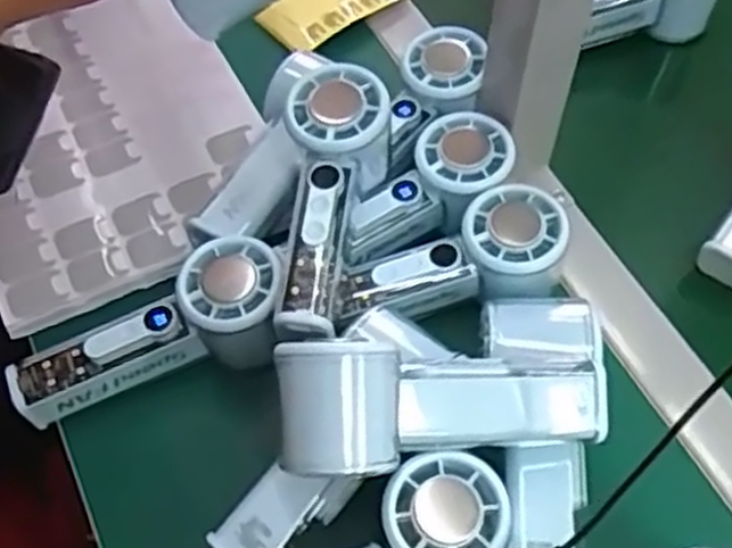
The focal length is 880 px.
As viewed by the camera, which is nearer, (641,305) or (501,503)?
(501,503)

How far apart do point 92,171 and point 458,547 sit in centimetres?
33.8

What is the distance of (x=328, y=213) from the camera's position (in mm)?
450

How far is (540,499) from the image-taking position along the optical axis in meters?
0.449

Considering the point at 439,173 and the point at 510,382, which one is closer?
the point at 510,382

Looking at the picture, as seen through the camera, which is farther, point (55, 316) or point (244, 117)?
point (244, 117)

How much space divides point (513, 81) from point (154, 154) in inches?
9.33

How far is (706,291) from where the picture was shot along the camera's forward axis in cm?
83.1

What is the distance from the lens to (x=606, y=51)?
66.7 centimetres

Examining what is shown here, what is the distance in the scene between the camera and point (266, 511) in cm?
42.1

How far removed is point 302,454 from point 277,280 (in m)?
0.112

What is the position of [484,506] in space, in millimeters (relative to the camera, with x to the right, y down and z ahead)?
(53, 104, 394)

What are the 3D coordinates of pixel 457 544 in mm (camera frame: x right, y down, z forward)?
(40, 119, 386)

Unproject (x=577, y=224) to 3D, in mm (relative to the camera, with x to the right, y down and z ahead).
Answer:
(131, -31, 545)

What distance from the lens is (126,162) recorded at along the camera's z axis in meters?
0.572

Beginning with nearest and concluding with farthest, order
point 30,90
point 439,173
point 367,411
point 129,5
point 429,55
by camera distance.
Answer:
point 367,411
point 30,90
point 439,173
point 429,55
point 129,5

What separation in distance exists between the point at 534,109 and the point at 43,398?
321mm

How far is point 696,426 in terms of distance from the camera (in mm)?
469

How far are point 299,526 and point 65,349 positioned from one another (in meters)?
0.157

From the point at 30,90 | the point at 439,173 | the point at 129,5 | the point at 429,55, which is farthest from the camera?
the point at 129,5

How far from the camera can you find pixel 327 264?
447 millimetres

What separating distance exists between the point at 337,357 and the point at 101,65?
0.351m

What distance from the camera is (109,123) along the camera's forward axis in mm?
593
